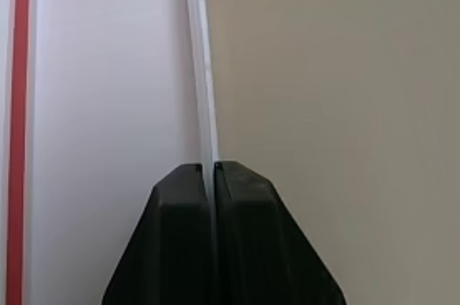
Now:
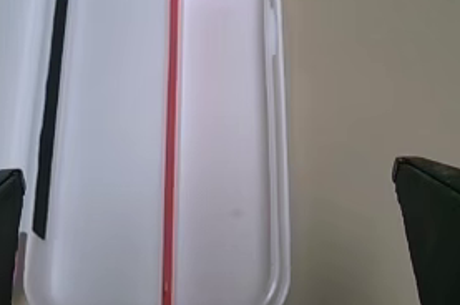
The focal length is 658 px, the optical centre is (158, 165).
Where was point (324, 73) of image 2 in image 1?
[268, 13]
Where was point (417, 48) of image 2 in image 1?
out of view
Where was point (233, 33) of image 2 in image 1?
out of view
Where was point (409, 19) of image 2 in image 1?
out of view
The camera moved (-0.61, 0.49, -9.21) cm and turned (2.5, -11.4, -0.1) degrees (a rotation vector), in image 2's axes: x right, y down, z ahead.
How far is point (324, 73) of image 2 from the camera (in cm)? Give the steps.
Match in image 1: (268, 13)
Lens distortion: small
Without the rotation = (268, 13) rotated by (-2.5, 11.4, 0.1) degrees = (408, 36)
Shift in x = 408 - 324 = 84 px
Pixels from centre = 408 - 158 = 250 px
Depth = (focal length · move right - pixels from centre · move ahead) / shift = (658 · (-0.61) - 250 · (-9.21)) / 84 = (-401.38 - (-2302.5)) / 84 = 1901.12 / 84 = 22.6 cm
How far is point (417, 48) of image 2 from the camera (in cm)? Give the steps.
Match in image 1: out of view, so can't triangulate
Depth by eye ≈ 22.3 cm
